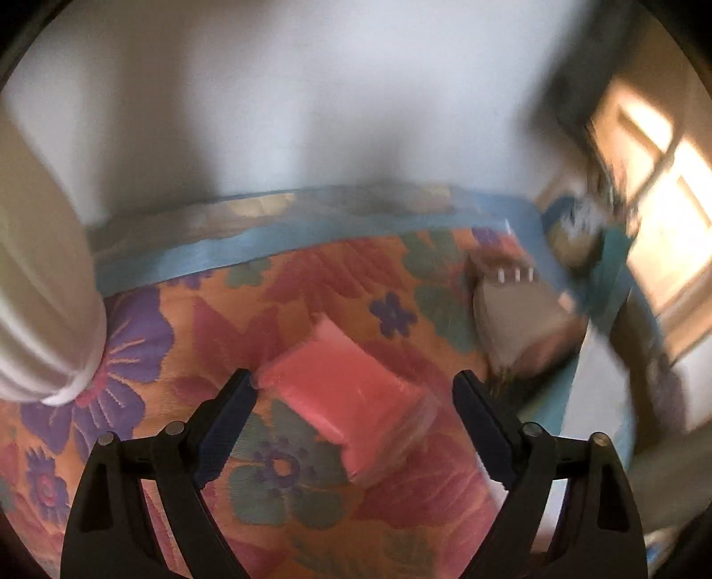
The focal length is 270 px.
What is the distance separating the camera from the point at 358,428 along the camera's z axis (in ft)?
0.346

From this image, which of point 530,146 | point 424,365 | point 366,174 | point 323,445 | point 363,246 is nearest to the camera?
point 323,445

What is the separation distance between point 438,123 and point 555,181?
0.373 metres

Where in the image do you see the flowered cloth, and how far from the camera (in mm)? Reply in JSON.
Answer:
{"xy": [312, 499], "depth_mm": 93}

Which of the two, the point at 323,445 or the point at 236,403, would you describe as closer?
the point at 236,403

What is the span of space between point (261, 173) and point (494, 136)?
10.03 inches

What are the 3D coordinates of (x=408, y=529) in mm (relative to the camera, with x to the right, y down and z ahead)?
(27, 109, 93)

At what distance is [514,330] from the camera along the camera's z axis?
5.52 inches

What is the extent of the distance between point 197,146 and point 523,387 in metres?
0.238

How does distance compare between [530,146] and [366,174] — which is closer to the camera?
[366,174]

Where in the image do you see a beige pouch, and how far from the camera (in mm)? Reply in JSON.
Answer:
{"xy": [521, 325], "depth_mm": 141}

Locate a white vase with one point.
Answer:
[40, 321]

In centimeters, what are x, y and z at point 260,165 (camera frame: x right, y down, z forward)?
(-6.7, -9.7, 17.5)

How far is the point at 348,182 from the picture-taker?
0.229 m

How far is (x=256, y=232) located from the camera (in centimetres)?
15.9

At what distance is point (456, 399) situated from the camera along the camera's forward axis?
0.102m

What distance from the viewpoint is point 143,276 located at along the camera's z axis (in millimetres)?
120

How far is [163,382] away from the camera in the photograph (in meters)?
0.099

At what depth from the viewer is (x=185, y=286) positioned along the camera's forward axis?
0.409 ft

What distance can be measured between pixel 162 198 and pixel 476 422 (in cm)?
22.3
